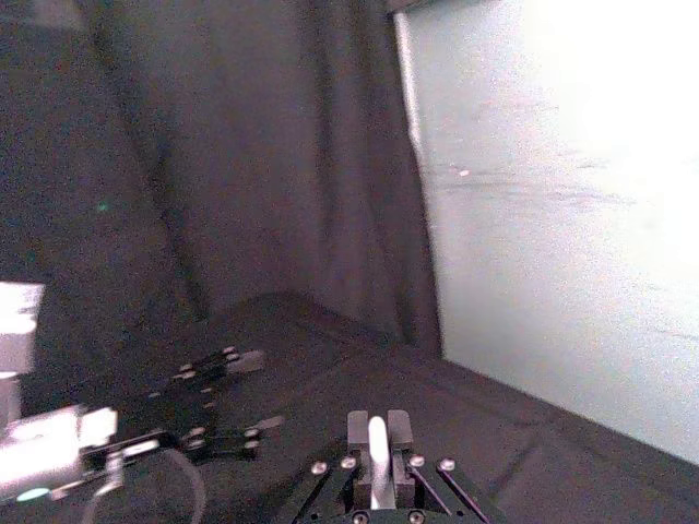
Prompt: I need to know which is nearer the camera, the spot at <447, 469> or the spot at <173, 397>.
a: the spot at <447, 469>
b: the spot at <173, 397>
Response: a

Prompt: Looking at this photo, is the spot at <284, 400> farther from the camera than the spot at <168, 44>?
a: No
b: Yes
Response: a

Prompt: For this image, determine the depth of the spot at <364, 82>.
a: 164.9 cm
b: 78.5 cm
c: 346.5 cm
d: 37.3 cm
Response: b

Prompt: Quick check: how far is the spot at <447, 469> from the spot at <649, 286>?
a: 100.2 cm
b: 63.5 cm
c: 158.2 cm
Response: b

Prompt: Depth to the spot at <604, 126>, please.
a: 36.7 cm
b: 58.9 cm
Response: b

